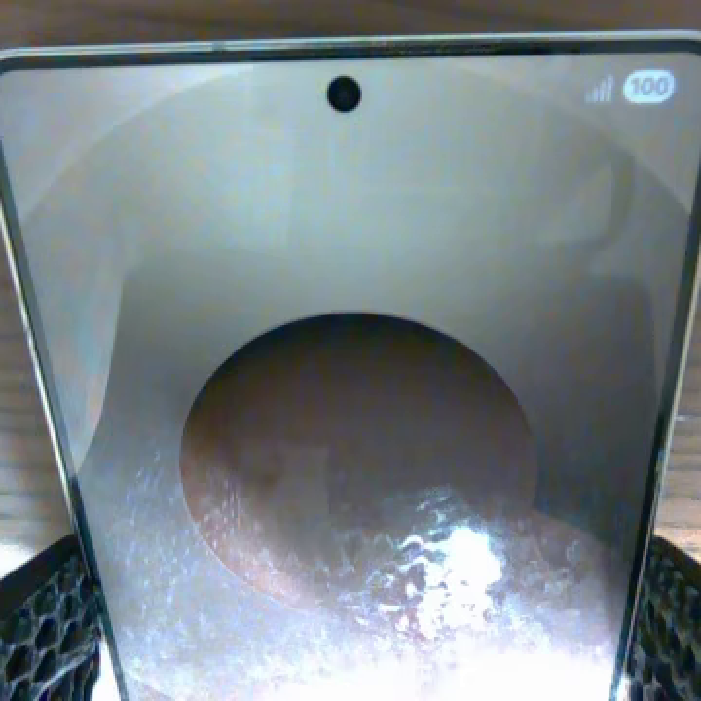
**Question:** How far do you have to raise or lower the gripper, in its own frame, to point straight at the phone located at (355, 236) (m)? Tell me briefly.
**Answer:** Target offset 0.052 metres up.

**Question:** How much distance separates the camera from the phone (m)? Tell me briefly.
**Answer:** The phone sits about 0.072 metres away.

